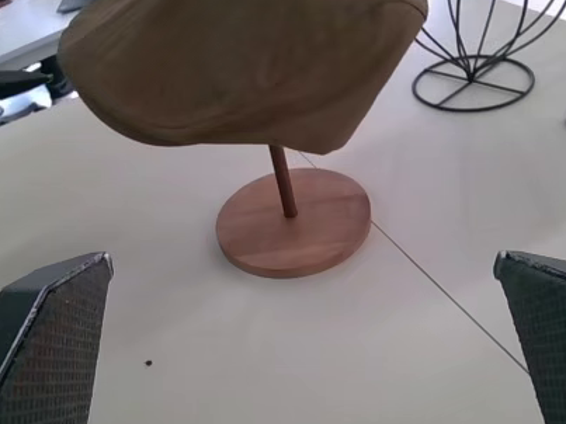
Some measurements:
Is the spot at pixel [270, 375] or is the spot at pixel [216, 194] the farther one from the camera? Answer in a sentence. I'd go with the spot at pixel [216, 194].
Is the spot at pixel [183, 90] or is the spot at pixel [538, 277] the farther one from the camera? Answer in a sentence. I'd go with the spot at pixel [183, 90].
Is the spot at pixel [162, 118] or is the spot at pixel [389, 278] the farther one from the camera? Answer in a sentence. I'd go with the spot at pixel [389, 278].
